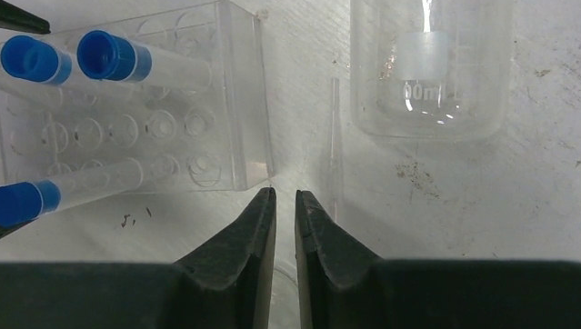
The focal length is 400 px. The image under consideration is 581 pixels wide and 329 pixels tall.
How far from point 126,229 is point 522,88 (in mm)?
204

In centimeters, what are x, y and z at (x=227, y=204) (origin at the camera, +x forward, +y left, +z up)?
(19.9, 3.1, -2.0)

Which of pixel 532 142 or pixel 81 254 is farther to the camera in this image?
pixel 81 254

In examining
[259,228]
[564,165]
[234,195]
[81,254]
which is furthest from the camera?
[81,254]

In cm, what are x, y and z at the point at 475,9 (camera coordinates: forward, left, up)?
(15.6, -7.5, 6.3)

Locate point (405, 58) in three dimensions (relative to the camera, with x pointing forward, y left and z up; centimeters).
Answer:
(12.5, -3.7, 3.4)

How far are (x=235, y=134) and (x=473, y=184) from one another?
10.2cm

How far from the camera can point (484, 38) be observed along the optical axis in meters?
0.157

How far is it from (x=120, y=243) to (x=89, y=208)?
27 mm

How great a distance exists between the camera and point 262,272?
0.101 meters

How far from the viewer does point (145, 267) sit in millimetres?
34

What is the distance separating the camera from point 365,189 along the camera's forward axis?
0.179 metres

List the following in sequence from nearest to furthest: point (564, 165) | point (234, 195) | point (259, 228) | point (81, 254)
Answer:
point (259, 228) → point (564, 165) → point (234, 195) → point (81, 254)

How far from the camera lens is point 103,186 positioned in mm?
150

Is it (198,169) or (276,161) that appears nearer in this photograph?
(198,169)

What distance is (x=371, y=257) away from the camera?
0.279ft

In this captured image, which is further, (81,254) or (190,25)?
(81,254)

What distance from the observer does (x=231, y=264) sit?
0.259 ft

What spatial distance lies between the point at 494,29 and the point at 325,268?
0.435ft

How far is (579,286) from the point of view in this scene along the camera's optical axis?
0.033m

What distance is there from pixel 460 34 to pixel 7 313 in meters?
0.170

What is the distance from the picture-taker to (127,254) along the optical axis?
0.723 feet
